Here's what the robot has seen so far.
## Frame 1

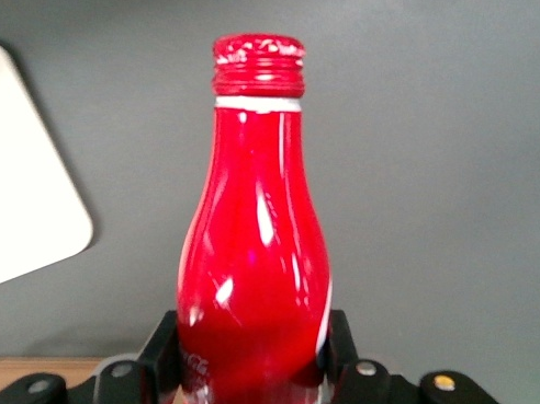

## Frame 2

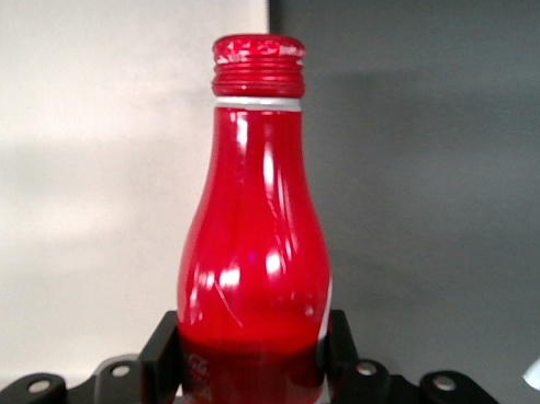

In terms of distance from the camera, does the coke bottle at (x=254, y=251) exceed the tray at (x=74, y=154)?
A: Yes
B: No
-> B: No
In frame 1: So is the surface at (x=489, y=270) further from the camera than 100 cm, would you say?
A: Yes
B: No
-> B: No
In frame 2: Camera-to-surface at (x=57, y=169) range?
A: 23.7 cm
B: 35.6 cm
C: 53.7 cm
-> A: 23.7 cm
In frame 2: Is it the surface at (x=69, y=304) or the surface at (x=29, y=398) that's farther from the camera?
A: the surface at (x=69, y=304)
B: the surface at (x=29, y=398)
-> A: the surface at (x=69, y=304)
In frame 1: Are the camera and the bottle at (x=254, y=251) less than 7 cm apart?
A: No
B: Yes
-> A: No
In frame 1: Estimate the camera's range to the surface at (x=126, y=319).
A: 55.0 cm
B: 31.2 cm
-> A: 55.0 cm
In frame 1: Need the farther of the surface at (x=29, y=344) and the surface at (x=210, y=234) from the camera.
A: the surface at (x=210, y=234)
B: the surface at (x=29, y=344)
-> B: the surface at (x=29, y=344)
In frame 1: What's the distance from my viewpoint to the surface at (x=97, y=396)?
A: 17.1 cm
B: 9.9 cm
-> B: 9.9 cm
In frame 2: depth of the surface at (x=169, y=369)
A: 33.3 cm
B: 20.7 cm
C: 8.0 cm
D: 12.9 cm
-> D: 12.9 cm
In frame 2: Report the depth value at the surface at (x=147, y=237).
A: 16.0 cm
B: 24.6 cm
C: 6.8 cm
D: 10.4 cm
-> B: 24.6 cm
